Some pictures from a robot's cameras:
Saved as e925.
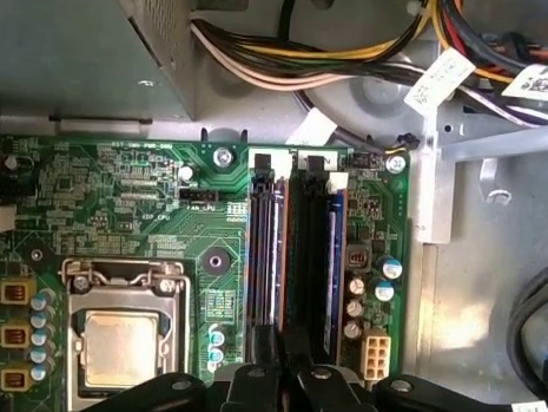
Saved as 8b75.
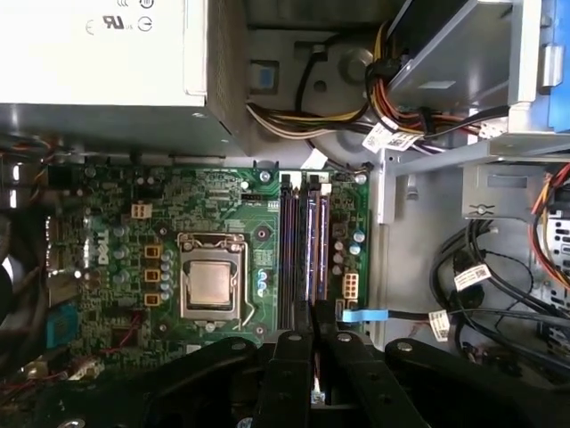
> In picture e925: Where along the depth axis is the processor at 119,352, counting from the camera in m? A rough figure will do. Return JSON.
{"value_m": 0.19}
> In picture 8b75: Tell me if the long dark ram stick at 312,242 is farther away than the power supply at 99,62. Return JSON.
{"value": true}
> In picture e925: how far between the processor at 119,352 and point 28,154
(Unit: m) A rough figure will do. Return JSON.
{"value_m": 0.09}
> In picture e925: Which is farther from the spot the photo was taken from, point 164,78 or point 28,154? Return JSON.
{"value": "point 28,154"}
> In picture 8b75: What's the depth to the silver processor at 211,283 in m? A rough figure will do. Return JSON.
{"value_m": 0.27}
